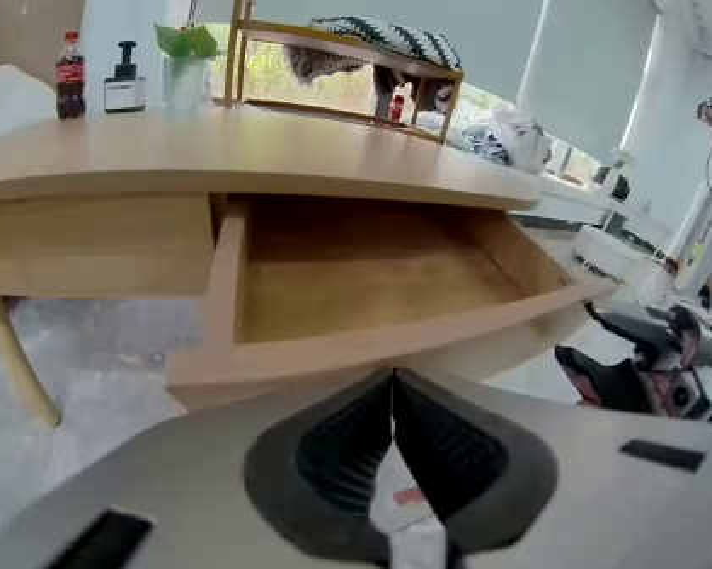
Of the point at <620, 121> and the point at <389, 91>, the camera is farther from the point at <620, 121>.
Taking depth into account, the point at <578, 258> and the point at <275, 65> are eighty-four inches apart.
Looking at the point at <275, 65> and the point at <578, 258>, the camera sits closer to the point at <275, 65>.
The estimated depth of the point at <232, 36> from the camera is sixteen inches.
Between the point at <591, 43> and the point at <562, 28>, the distance is fifteen inches.
The 3D distance between the point at <620, 121> and the point at <389, 91> comes to ninety-five inches.
